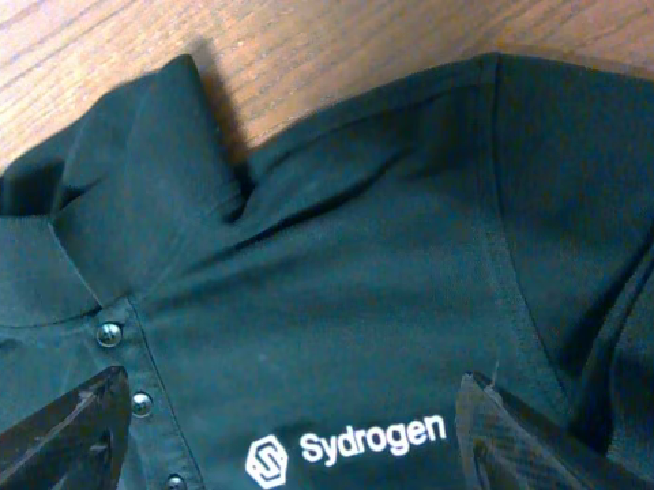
From the hand's current position, the small printed logo near (266, 455) is to the left.
I need to move sideways to line up with the dark fabric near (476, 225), and the move is 68 millimeters right.
In the pointing direction, the distance still to close between the jaws and the dark fabric is 82 millimeters.
The small printed logo near (266, 455) is at a depth of 204 millimeters.
In the gripper's camera frame, the direction toward the small printed logo near (266, 455) is down.
